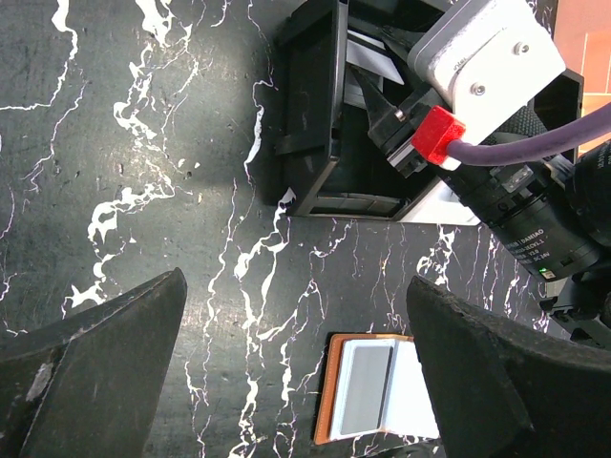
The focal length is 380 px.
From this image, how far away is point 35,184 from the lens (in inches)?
8.89

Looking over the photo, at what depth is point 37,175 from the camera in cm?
22.6

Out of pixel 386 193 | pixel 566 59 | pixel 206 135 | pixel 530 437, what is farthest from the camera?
pixel 566 59

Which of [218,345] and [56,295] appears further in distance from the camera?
[218,345]

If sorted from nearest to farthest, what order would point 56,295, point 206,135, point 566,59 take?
1. point 56,295
2. point 206,135
3. point 566,59

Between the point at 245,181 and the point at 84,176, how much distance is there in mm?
113

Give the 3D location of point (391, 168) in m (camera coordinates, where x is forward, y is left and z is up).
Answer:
(0.347, -0.086, 0.059)

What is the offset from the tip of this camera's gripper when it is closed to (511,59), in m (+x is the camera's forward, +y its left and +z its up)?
(0.002, -0.089, 0.089)

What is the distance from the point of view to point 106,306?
0.336ft

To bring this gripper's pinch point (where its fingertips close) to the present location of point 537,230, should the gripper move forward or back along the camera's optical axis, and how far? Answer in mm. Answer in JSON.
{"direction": "forward", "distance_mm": 62}

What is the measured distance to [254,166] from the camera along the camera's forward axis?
0.302m

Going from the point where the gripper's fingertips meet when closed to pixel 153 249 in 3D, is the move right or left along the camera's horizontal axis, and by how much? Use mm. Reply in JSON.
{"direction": "left", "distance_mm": 101}

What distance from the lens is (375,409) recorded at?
375mm

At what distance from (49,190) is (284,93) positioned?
0.189 m

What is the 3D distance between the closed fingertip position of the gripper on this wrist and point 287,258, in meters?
0.175

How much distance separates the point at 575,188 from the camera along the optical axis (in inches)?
7.46

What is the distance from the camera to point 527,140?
139 mm

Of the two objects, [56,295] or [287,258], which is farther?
[287,258]

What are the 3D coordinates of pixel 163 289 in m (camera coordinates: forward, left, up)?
(0.125, 0.045, -0.019)

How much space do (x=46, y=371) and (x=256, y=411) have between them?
0.279 m

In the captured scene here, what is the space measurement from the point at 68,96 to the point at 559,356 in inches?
10.81

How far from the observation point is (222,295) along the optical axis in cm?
29.4

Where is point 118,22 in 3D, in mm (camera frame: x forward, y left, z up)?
(244, 119, 138)

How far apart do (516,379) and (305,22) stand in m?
0.276

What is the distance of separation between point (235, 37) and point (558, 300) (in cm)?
29.0

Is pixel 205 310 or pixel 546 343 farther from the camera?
pixel 205 310

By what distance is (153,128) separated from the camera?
260mm
